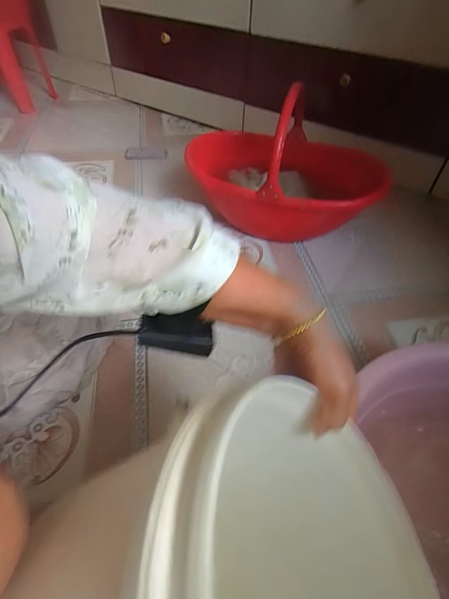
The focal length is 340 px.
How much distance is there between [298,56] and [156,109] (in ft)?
2.185

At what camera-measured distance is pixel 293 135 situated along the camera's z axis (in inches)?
38.11

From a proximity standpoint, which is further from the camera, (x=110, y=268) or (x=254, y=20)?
(x=254, y=20)

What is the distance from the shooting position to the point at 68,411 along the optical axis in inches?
23.84

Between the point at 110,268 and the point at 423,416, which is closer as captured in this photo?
the point at 110,268

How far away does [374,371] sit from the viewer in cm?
49.1

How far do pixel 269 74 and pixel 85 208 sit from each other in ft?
4.143

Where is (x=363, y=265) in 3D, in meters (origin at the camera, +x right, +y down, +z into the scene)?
(0.354, -0.088, 0.869)

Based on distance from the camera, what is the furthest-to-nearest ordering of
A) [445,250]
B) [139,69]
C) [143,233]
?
[139,69] > [445,250] > [143,233]

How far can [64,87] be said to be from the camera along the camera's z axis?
1709 millimetres

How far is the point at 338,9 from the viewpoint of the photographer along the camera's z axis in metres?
1.085

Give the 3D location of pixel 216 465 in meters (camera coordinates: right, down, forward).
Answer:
(-0.004, 0.080, 0.163)

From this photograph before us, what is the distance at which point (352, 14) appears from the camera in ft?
3.557

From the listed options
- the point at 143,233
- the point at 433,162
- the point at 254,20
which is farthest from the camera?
the point at 254,20

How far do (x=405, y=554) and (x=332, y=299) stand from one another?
57.3 centimetres

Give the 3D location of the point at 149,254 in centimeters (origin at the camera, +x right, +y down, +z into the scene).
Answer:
(-5.5, -3.3, 24.9)

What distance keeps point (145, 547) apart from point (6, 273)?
162mm

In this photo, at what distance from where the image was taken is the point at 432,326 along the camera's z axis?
2.367 ft

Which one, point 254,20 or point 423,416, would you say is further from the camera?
point 254,20

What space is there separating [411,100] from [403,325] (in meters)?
0.827

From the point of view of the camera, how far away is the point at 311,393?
28.8cm

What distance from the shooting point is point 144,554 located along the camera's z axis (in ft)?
0.483

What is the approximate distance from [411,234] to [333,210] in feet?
0.903
